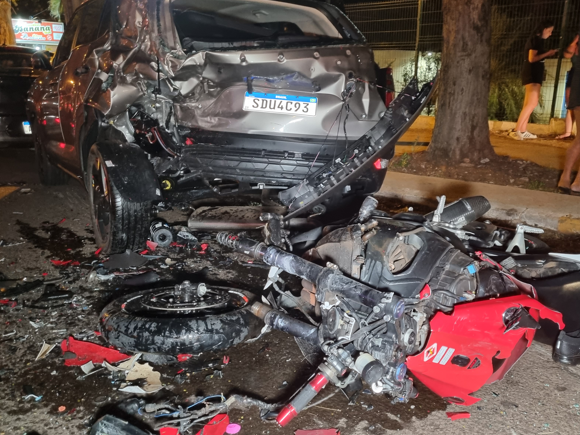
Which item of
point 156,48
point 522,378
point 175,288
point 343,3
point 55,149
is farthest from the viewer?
point 55,149

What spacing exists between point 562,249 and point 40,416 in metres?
3.99

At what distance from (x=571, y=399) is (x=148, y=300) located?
7.45 ft

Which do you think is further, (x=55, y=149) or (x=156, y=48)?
(x=55, y=149)

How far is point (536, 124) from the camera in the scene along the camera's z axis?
37.7 ft

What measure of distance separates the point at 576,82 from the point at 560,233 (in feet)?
6.02

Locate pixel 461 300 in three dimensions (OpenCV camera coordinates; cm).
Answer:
(78, 38, 231)

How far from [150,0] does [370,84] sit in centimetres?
167

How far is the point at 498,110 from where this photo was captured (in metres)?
12.8

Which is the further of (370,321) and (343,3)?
(343,3)

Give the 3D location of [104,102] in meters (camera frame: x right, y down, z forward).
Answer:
(-1.37, -0.85, 3.87)

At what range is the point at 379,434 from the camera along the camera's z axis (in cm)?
211

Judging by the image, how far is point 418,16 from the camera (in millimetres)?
12082

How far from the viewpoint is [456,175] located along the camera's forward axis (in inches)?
277

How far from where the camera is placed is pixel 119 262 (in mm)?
3955

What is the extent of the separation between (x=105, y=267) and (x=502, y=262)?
2796 millimetres

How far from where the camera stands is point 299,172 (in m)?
3.81

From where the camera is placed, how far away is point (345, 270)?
2.63 metres

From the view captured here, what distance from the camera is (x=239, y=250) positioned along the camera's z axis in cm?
295

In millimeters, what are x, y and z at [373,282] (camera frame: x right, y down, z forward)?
(413, 322, 2524)

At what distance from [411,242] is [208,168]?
5.75ft

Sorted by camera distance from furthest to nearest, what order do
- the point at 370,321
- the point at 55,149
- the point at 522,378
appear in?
the point at 55,149 > the point at 522,378 > the point at 370,321

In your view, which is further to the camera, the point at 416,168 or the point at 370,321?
the point at 416,168
